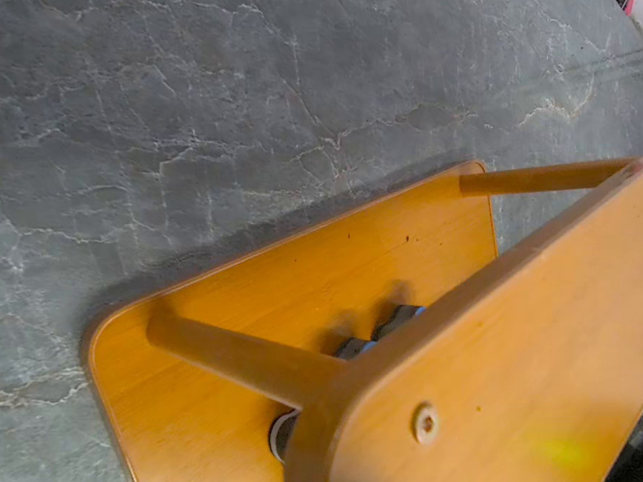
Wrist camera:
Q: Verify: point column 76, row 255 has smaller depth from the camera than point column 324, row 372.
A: Nope.
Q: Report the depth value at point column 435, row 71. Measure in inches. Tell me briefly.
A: 13.4 inches or so.
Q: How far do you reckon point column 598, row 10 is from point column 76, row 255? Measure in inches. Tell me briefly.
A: Just about 22.4 inches.
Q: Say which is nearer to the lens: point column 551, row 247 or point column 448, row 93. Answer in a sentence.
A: That's point column 551, row 247.
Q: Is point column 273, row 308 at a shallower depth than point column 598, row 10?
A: Yep.
